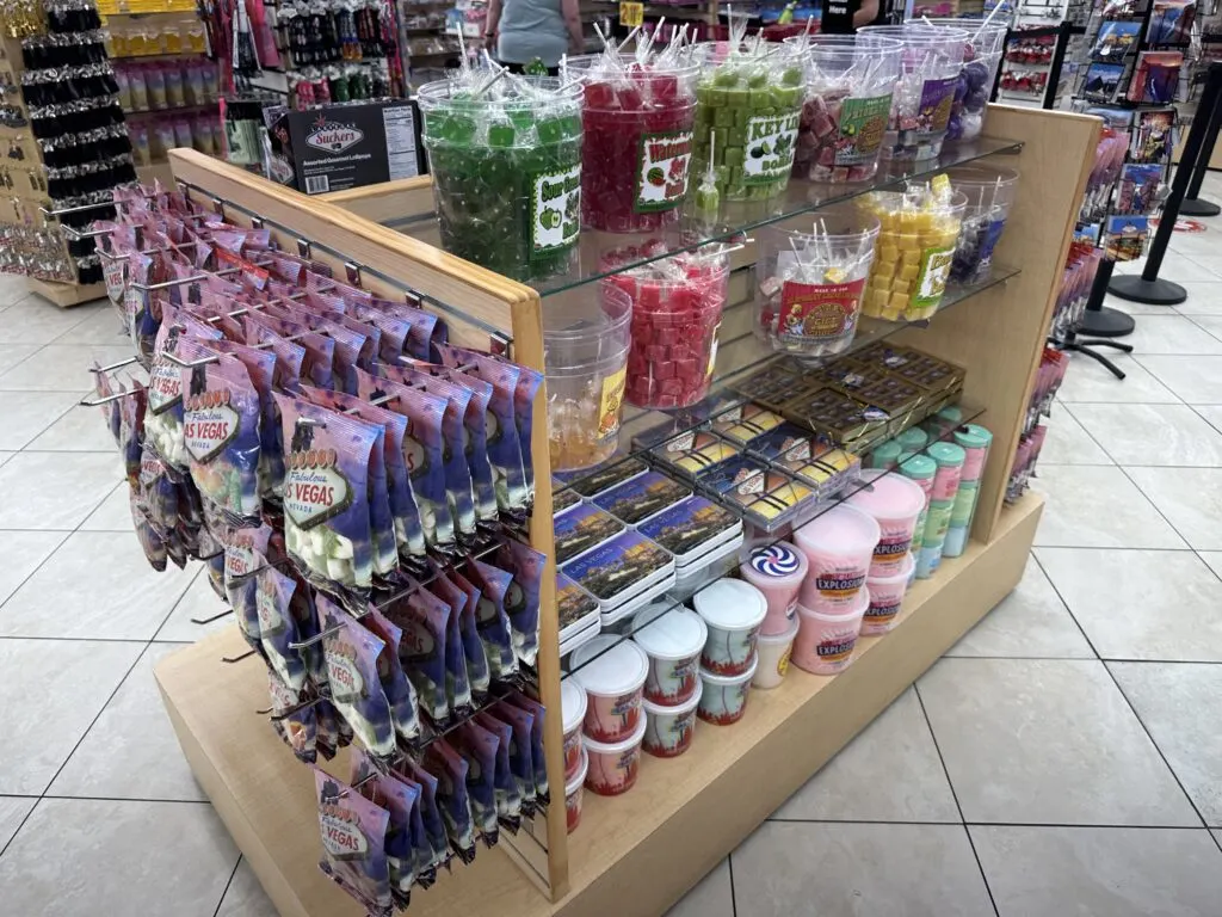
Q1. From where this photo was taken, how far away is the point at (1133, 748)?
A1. 193.6 centimetres.

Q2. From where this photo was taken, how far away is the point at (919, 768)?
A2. 189.4 centimetres.

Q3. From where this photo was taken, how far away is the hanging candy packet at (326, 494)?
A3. 102.6 centimetres.

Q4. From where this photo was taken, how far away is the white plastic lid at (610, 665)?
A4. 160.3 centimetres.

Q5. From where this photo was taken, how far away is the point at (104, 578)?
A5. 230.2 centimetres.

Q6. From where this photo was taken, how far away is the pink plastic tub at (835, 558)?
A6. 175.9 centimetres.

